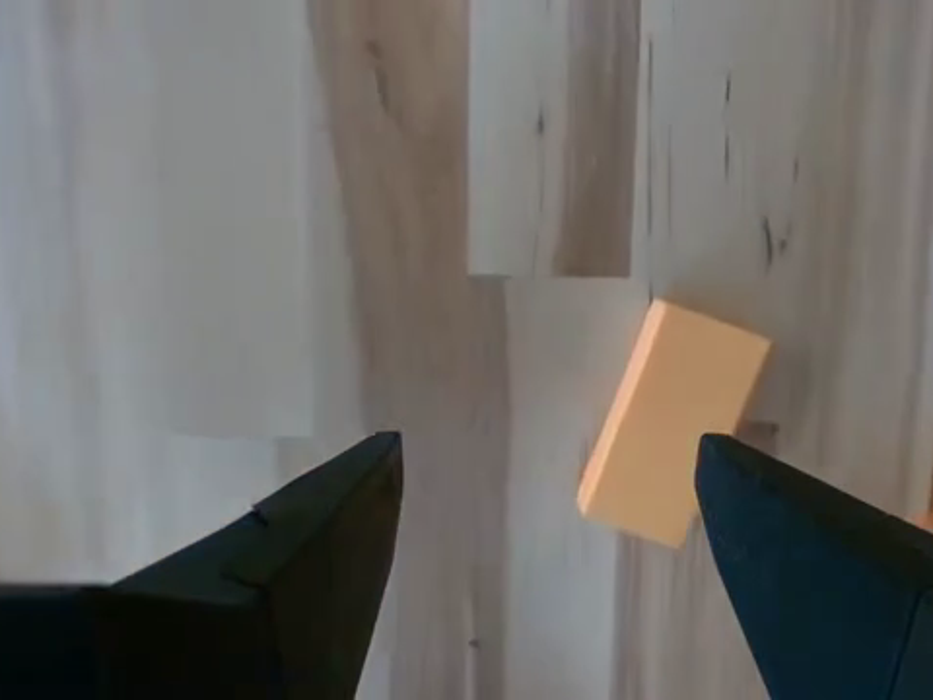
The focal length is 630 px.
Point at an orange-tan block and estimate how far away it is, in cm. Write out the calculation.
Pixel: (696, 362)
Edges: (628, 531), (712, 320)
Size in the image = √((712 - 628)² + (531 - 320)²) = 227 px
True size ≈ 6.1 cm
Depth = focal length × true size / size in the image = 630 × 6.1 / 227 = 16.9 cm
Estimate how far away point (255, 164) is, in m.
0.17
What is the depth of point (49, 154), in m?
0.17
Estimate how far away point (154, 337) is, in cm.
18.0
